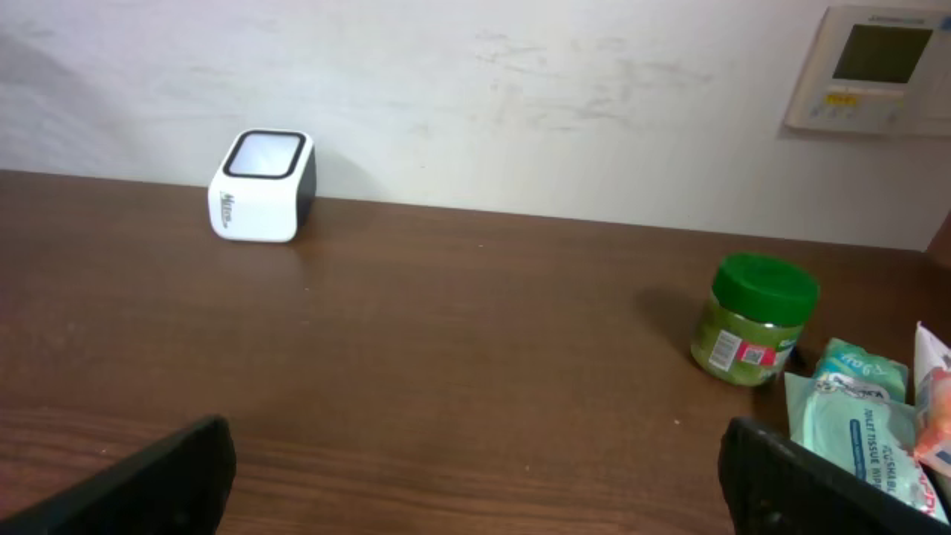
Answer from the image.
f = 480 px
distance left right from fingers to the green-lidded jar at <758, 315>?
1: 8.0 in right 2: 8.0 in left
1
Does the end effector need a leftward or rightward shift to align with the teal packet at <853, 416>?
1: left 2: right
2
In the approach direction, what's the distance between the fingertips and the teal packet at <853, 416>?
1: 15.9 in 2: 9.9 in 3: 6.1 in 4: 25.7 in
3
Along the line the hand is pointing, how far ahead of the fingertips does the green-lidded jar at <758, 315> lie?
1: 8.9 in 2: 18.3 in
1
